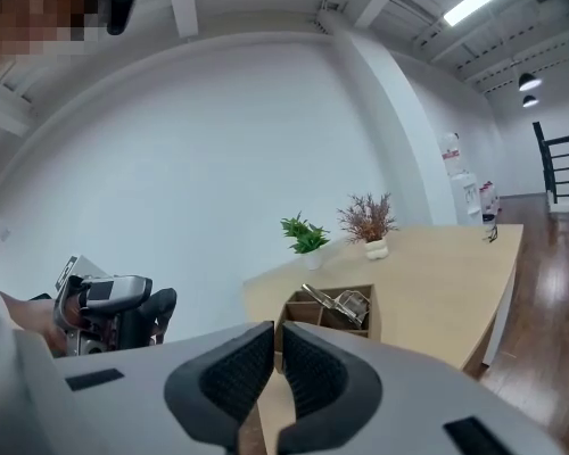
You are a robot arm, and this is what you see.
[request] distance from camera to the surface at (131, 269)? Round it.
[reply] 85 centimeters.
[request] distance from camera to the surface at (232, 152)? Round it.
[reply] 104 centimeters.
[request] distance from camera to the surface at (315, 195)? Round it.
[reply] 118 centimeters.
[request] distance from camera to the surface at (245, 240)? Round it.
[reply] 105 centimeters.
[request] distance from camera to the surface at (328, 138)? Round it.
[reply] 122 centimeters.
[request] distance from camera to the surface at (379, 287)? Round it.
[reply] 48 centimeters.
